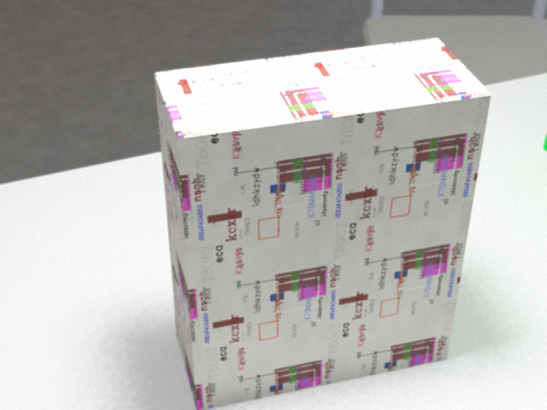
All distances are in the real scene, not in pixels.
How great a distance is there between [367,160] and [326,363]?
0.457ft

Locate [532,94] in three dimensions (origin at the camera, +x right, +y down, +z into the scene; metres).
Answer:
(0.237, -0.101, 0.819)

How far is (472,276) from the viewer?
0.613 meters

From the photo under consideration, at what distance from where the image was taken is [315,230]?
0.460 m

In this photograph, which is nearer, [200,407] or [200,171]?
[200,171]

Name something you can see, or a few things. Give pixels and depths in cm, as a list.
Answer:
- box [317,213]: 45.4 cm

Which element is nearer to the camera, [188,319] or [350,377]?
[188,319]

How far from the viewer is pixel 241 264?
1.508 ft

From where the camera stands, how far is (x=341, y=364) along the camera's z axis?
20.66 inches

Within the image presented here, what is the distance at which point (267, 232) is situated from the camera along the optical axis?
45.2 cm

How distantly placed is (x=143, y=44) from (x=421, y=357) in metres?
2.610

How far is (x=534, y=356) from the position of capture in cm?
55.2

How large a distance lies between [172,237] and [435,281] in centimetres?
15.0

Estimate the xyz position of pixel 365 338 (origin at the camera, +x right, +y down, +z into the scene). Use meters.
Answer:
(0.053, 0.077, 0.518)

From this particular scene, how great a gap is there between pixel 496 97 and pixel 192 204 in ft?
1.521

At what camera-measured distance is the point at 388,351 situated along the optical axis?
0.530m

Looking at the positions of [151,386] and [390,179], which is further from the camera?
[151,386]

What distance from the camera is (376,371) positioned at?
53.7cm
